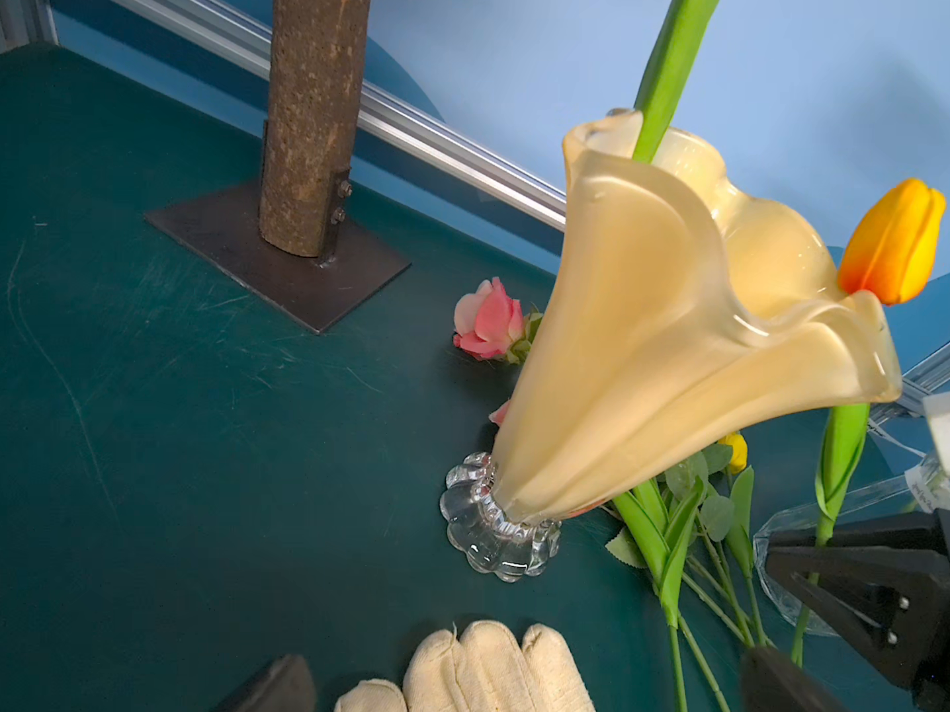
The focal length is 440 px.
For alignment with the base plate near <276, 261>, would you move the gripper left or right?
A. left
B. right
A.
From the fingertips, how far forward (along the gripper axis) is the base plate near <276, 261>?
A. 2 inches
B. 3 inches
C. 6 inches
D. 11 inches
D.
